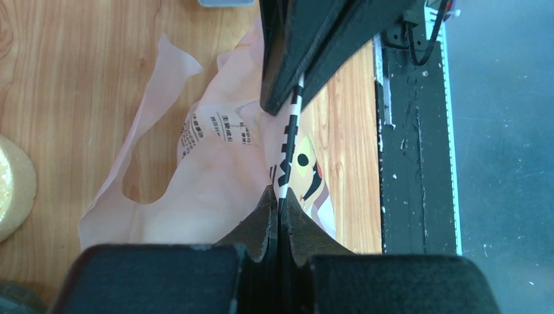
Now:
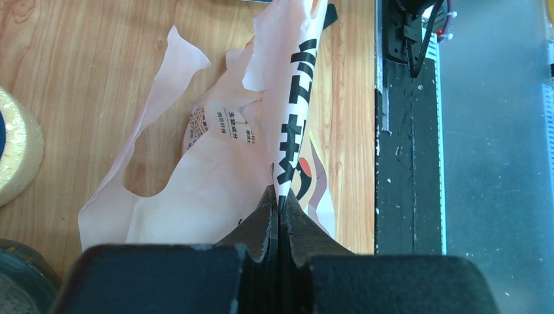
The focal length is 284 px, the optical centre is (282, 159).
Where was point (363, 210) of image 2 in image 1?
[368, 209]
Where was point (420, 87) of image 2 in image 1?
[425, 73]
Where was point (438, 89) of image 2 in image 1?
[445, 73]
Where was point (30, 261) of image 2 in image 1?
[23, 301]
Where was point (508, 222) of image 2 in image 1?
[531, 207]
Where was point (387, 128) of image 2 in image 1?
[389, 121]
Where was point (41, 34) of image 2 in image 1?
[22, 67]
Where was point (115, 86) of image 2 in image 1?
[101, 110]
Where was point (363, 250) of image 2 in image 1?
[370, 251]
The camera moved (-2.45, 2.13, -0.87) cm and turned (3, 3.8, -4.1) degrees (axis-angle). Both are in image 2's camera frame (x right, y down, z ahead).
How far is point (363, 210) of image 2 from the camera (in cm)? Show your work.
In image 1: (368, 209)
Lens distortion: small
With the camera's turn undone = (368, 209) rotated by (-3, -3.8, 4.1) degrees = (344, 229)
Shift in x = 344 - 363 = -19 px
Pixels from centre = 344 - 282 = 62 px
Depth = (focal length * move right - pixels from centre * move ahead) / shift = (284 * (-2.45) - 62 * (-0.87)) / (-19) = (-695.8 - (-53.94)) / (-19) = -641.86 / (-19) = 33.8 cm
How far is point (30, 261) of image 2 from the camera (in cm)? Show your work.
In image 1: (23, 301)
Lens distortion: small
With the camera's turn undone = (23, 301) rotated by (-3, -3.8, 4.1) degrees = (-33, 309)
Shift in x = -33 - 30 = -63 px
Pixels from centre = -33 - 282 = -315 px
Depth = (focal length * move right - pixels from centre * move ahead) / shift = (284 * (-2.45) - (-315) * (-0.87)) / (-63) = (-695.8 - 274.05) / (-63) = -969.85 / (-63) = 15.4 cm
